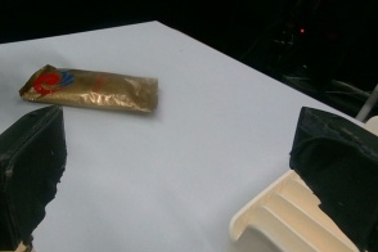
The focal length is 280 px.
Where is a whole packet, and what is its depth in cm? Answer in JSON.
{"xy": [90, 90], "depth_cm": 40.3}
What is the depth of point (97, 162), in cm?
32.4
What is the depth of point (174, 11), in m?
1.45
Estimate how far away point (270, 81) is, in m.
0.54
